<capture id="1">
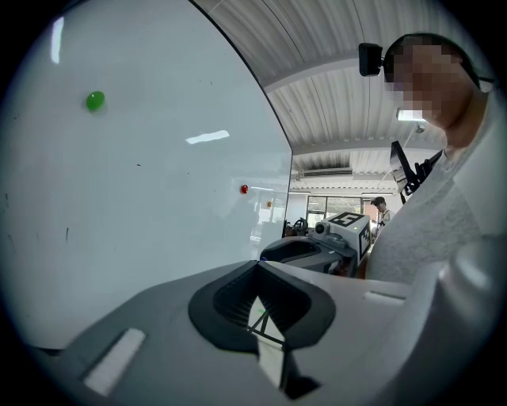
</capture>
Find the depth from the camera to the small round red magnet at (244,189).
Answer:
0.399 meters
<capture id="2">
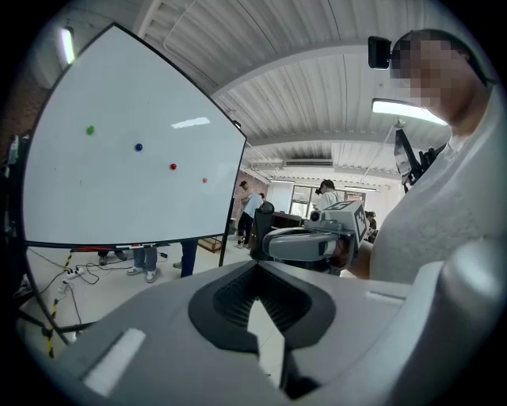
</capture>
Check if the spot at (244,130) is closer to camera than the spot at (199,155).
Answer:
No
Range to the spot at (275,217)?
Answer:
2.323 meters
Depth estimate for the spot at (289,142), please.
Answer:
2.703 meters
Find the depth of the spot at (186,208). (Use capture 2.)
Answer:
0.650 meters
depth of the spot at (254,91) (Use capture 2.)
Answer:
1.615 meters
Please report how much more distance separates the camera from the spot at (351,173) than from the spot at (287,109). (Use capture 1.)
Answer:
1.088 meters
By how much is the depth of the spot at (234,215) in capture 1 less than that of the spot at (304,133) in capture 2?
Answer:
2.091 meters
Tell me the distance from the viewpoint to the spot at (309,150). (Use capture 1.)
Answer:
2.600 meters
